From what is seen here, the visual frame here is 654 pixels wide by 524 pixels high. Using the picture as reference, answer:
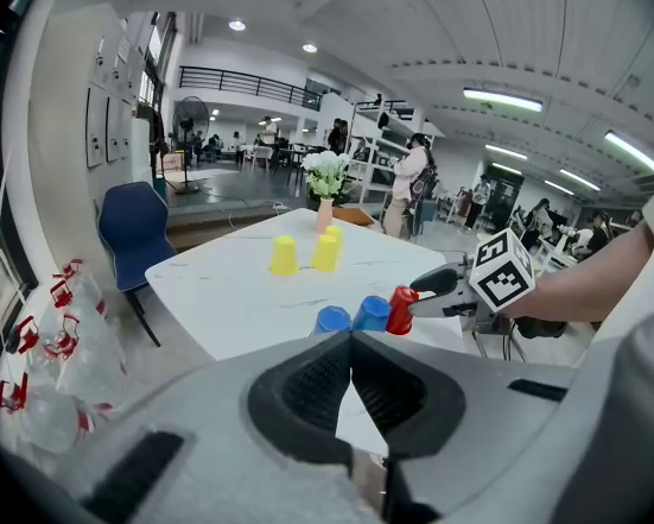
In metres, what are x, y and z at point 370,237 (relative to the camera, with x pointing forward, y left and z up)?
(0.701, -0.176, 0.100)

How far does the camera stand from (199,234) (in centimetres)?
178.3

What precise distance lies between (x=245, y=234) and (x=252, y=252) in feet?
0.375

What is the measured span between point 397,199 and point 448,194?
3.477 m

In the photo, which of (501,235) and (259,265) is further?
(259,265)

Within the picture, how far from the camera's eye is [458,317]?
0.365m

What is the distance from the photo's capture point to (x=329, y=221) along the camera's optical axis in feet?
2.107

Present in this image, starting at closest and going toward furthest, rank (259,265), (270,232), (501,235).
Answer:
(501,235), (259,265), (270,232)

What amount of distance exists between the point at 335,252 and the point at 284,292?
0.169m

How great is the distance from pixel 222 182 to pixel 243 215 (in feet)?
6.043

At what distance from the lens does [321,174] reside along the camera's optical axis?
1.815 ft

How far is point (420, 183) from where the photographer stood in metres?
1.691

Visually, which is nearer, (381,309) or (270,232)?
(381,309)

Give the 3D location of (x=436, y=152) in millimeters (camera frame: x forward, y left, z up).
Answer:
(3908, -3022, 3041)

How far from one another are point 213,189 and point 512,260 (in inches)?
141.64

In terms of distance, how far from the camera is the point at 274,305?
0.351 meters

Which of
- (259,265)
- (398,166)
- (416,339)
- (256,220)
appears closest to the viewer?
(416,339)

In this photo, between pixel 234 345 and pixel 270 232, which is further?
pixel 270 232

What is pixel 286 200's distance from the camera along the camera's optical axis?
110.65 inches

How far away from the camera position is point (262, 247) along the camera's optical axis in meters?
0.518

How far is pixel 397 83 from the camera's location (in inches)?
91.69

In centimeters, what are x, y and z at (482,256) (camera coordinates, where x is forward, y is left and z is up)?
(19.4, -21.3, 0.4)

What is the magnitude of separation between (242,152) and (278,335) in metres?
5.662
